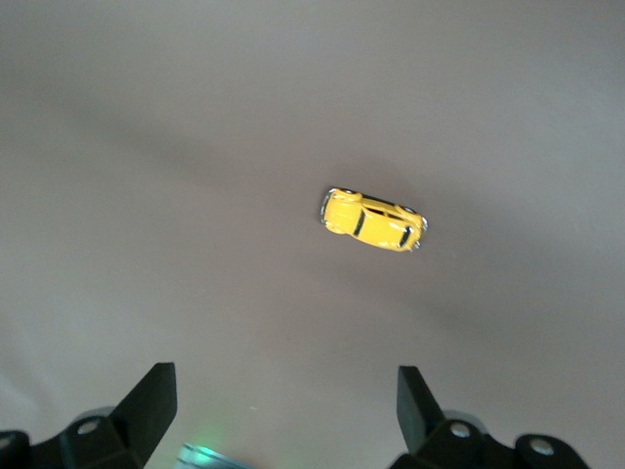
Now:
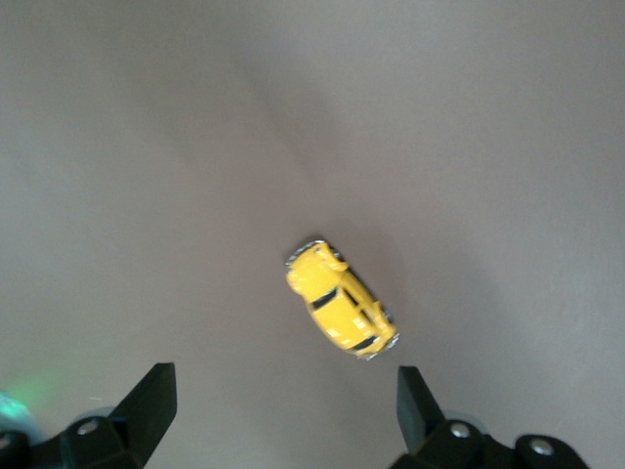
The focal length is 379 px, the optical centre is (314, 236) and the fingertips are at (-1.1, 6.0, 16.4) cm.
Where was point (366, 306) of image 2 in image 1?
[390, 211]
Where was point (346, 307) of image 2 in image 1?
[377, 219]
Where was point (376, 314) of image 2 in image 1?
[400, 212]
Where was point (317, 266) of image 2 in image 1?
[341, 205]
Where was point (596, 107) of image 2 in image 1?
out of view
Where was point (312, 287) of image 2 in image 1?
[347, 223]
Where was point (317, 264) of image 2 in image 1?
[340, 204]
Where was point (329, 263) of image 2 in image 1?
[347, 198]
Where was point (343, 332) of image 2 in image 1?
[387, 239]
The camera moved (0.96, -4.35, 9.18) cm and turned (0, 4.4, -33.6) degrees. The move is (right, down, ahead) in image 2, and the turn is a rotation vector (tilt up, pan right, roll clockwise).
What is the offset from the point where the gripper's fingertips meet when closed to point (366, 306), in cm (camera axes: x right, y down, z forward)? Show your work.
Same point in image 1: (390, 211)
Lens distortion: small
Without the rotation = (390, 211) rotated by (0, -4.4, 33.6) degrees = (363, 249)
Shift in y = 249 - 306 = -57 px
Pixels from centre = 249 - 236 = 13 px
Depth = (focal length * move down - pixels from centre * move ahead) / shift = (379 * (-4.35) - 13 * 9.18) / (-57) = (-1648.65 - 119.34) / (-57) = -1767.99 / (-57) = 31.0 cm
Right of the camera = (x - centre x) * depth / focal length = (366 - 314) * 31.0 / 379 = 4.3 cm
Down from the camera = (y - centre y) * depth / focal length = (306 - 236) * 31.0 / 379 = 5.7 cm
Offset = (right, down, depth) - fingertips = (4.3, 5.7, 31.0) - (-1.1, 6.0, 16.4) = (5.4, -0.3, 14.6) cm
If I closed now, would that point be between the fingertips? no
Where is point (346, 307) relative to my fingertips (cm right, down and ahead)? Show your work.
Same point in image 1: (377, 219)
Lens distortion: small
Without the rotation = (377, 219) rotated by (0, -4.4, 33.6) degrees = (348, 248)
Shift in y = 248 - 307 = -59 px
Pixels from centre = 248 - 236 = 12 px
Depth = (focal length * move down - pixels from centre * move ahead) / shift = (379 * (-4.35) - 12 * 9.18) / (-59) = (-1648.65 - 110.16) / (-59) = -1758.81 / (-59) = 29.8 cm
Right of the camera = (x - centre x) * depth / focal length = (346 - 314) * 29.8 / 379 = 2.5 cm
Down from the camera = (y - centre y) * depth / focal length = (307 - 236) * 29.8 / 379 = 5.6 cm
Offset = (right, down, depth) - fingertips = (2.5, 5.6, 29.8) - (-1.1, 6.0, 16.4) = (3.6, -0.4, 13.4) cm
If I closed now, would that point be between the fingertips? no
